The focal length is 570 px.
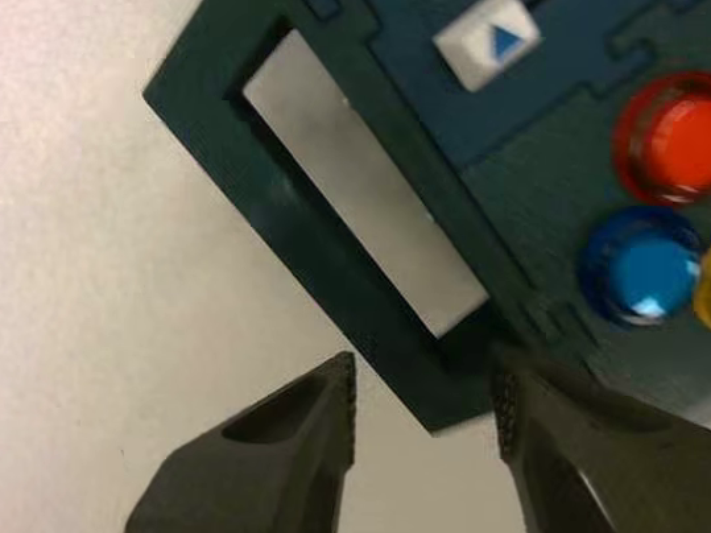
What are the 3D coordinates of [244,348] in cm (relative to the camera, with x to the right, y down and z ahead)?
(-4.7, 3.5, 24.5)

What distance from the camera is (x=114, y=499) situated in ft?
0.877

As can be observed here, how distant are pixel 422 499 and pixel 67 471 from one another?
163 mm

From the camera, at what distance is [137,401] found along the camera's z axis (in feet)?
0.824

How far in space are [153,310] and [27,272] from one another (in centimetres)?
5.0

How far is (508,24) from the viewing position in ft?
0.397

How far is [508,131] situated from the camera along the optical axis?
13.2 cm

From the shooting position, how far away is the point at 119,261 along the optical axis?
0.230 m

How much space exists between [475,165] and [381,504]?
19.7 centimetres

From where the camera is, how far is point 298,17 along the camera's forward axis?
125mm

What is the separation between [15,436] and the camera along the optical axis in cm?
25.5

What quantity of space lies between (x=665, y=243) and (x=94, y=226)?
198 millimetres

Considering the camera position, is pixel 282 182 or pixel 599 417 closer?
pixel 599 417

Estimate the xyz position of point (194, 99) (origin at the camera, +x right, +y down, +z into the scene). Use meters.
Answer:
(-0.036, -0.038, 0.132)

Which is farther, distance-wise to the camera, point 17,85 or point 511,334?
point 17,85

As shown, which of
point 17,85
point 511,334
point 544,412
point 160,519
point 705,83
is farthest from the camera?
point 17,85

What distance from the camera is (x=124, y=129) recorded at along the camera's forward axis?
8.44 inches

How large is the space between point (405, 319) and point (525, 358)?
36mm

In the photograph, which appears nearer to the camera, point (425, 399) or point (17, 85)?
point (425, 399)

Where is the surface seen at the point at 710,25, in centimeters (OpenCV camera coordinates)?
(8.0, -5.4, 12.4)

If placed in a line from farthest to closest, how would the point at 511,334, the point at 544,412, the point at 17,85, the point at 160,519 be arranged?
the point at 17,85 → the point at 511,334 → the point at 544,412 → the point at 160,519

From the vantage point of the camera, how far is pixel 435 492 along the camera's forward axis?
27.2 centimetres
